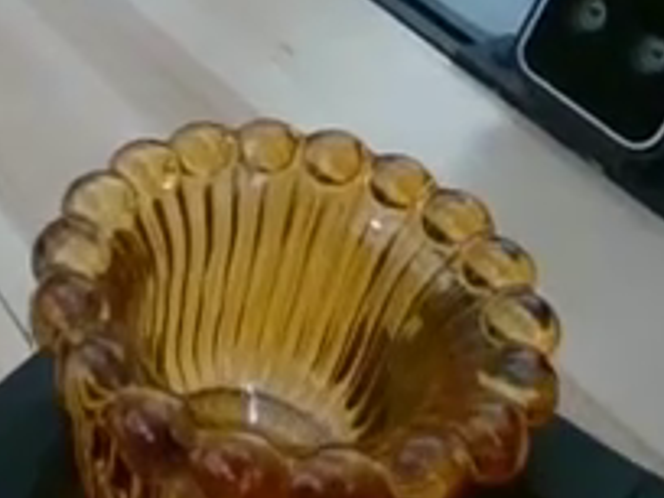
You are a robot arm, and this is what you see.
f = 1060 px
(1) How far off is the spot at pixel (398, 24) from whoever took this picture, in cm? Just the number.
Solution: 31
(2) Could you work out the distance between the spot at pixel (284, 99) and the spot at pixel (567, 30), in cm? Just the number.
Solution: 7
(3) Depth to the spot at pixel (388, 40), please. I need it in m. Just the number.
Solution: 0.30
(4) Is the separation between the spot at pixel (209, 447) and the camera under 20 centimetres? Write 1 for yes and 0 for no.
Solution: 1
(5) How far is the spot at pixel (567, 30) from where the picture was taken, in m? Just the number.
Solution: 0.26
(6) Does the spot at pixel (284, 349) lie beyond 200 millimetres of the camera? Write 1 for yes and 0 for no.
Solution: 0
